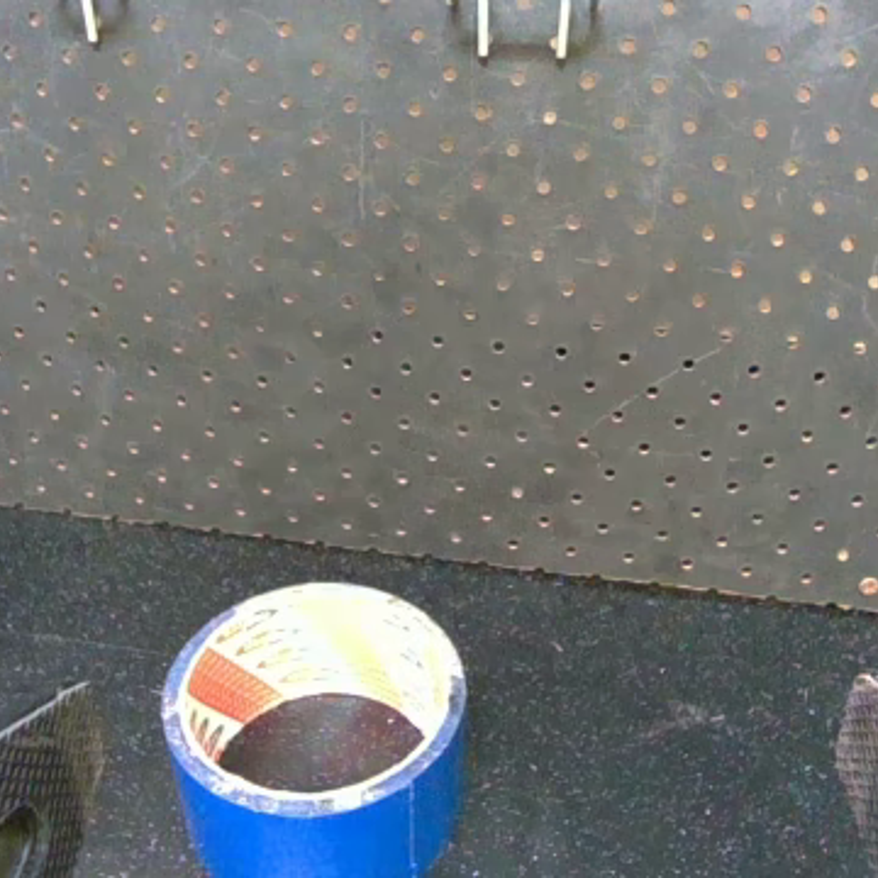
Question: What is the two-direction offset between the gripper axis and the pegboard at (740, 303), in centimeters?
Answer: right: 10.0 centimeters, then down: 2.5 centimeters

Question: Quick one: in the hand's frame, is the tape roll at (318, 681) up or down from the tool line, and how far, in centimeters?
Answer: down: 14.1 centimeters

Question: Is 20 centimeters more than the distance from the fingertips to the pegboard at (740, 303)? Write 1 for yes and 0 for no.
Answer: 0

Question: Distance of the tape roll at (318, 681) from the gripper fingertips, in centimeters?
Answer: approx. 20.9 centimeters

